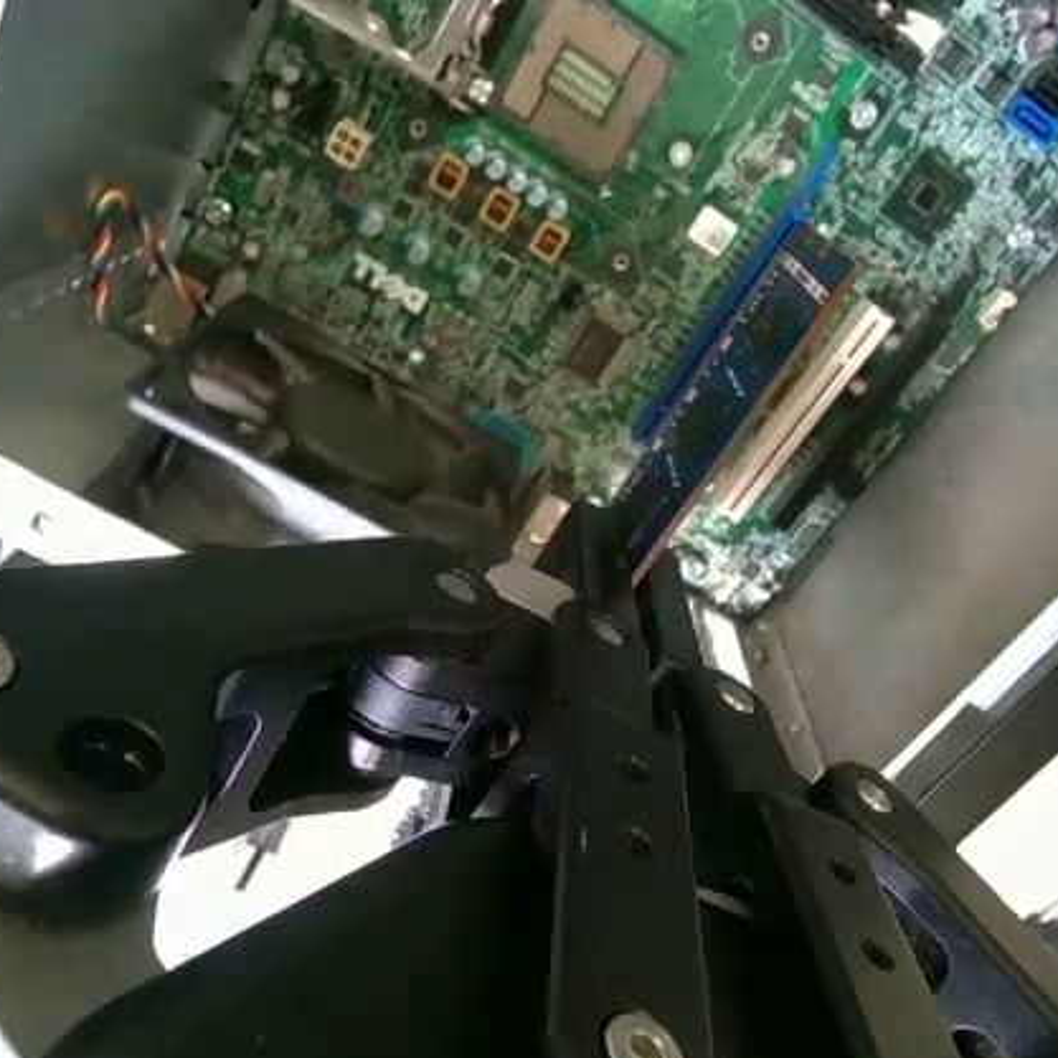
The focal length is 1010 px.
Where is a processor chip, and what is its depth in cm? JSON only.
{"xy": [589, 74], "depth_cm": 30.1}
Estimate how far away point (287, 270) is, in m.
0.330
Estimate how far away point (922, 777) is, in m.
0.240
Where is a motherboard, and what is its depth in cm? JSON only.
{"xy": [691, 242], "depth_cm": 32.6}
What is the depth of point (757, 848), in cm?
9.5
